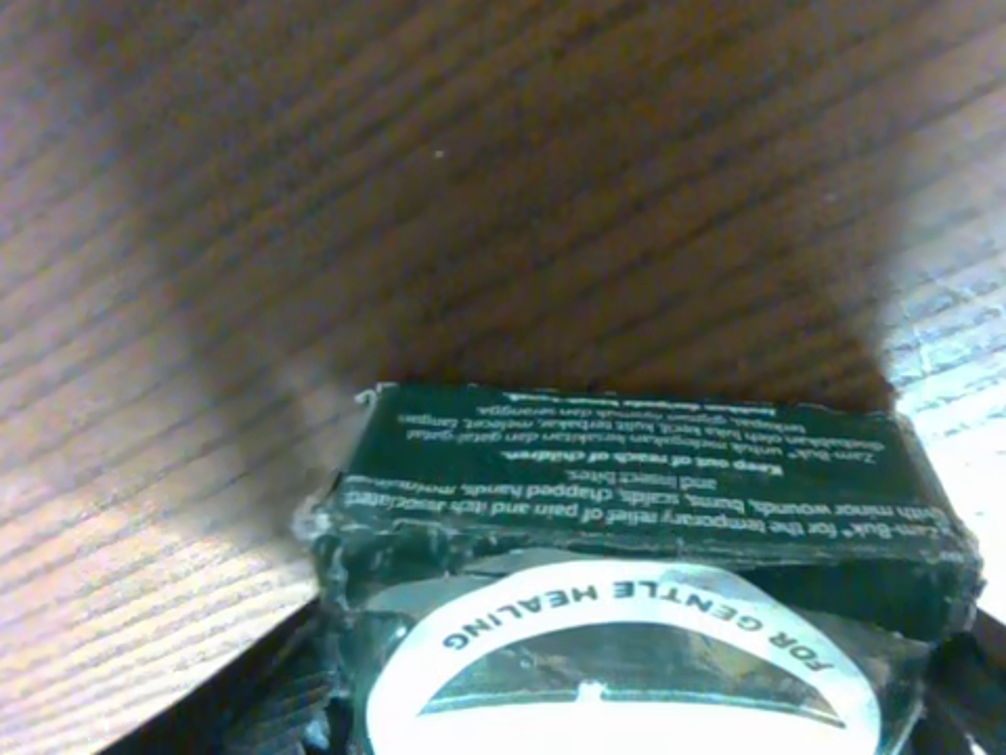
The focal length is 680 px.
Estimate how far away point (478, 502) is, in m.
0.063
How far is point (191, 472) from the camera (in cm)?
8.9
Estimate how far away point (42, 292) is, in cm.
7.6
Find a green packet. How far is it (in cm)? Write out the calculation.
Location: (657, 575)
Endpoints: (319, 568), (979, 568)
Span in the image = 979 - 319 = 660 px
Physical span: about 6.1 cm
Depth = focal length * physical span / span in the image = 680 * 6.1 / 660 = 6.3 cm
